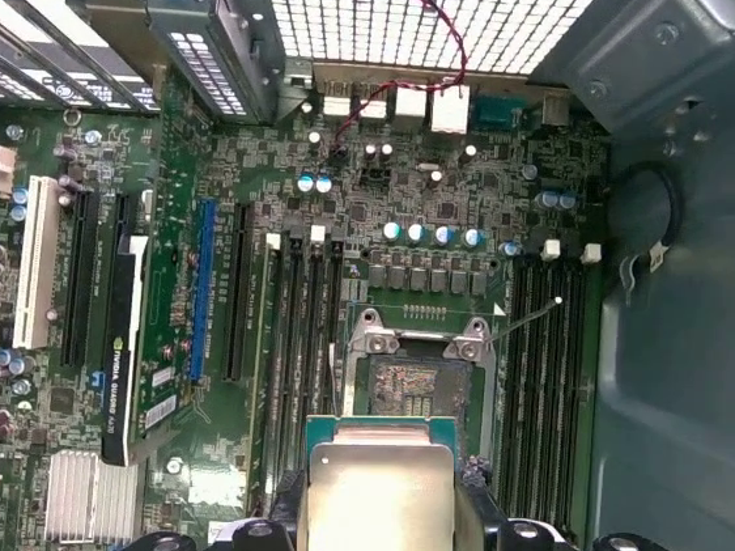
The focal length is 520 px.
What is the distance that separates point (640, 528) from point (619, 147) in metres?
0.178

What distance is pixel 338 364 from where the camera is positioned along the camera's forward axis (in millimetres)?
264

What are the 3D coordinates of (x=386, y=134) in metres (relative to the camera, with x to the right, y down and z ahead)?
(0.010, -0.073, 0.269)

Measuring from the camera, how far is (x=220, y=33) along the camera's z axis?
0.572 ft

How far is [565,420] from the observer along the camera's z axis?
0.874 ft

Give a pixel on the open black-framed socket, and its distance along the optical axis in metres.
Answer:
[417, 381], 0.264 metres

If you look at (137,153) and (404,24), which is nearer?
(404,24)

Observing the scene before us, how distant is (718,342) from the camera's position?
0.191 m

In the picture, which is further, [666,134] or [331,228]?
[331,228]

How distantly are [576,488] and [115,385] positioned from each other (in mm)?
224

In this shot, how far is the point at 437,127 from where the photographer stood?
9.52 inches

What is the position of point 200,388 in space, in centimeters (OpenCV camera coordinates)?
(-8.5, 5.8, 26.2)

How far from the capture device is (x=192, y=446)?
0.855 ft

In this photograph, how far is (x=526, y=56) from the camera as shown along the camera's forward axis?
0.217 meters

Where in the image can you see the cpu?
[378, 508]

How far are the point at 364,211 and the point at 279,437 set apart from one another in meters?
0.123

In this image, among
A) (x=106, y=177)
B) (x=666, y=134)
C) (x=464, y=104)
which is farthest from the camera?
(x=106, y=177)

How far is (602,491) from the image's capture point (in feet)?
0.850

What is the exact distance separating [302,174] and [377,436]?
153 mm
